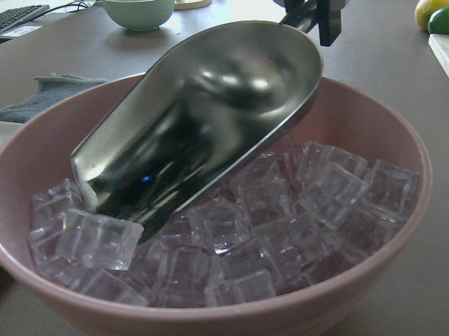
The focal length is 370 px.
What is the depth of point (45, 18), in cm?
97.7
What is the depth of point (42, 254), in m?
0.16
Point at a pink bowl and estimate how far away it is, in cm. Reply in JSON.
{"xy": [264, 329], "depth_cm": 11.3}
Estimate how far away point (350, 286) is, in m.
0.12
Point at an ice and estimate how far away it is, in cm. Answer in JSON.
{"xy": [96, 241], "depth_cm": 15.8}
